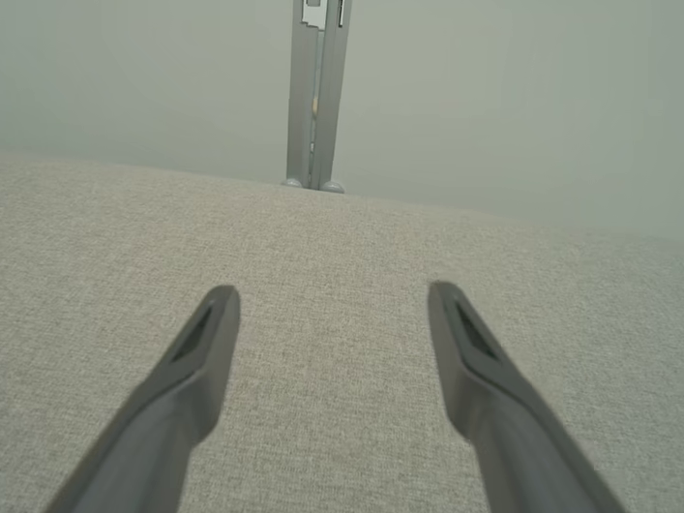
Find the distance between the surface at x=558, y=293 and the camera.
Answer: 34 cm
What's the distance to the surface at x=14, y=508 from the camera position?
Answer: 17 cm
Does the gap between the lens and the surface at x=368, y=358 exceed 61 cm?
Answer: No
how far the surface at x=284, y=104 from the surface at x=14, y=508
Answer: 63 cm
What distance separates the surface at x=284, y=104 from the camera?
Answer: 71 cm
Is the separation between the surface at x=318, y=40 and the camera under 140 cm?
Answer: Yes
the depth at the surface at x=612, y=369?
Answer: 28 cm
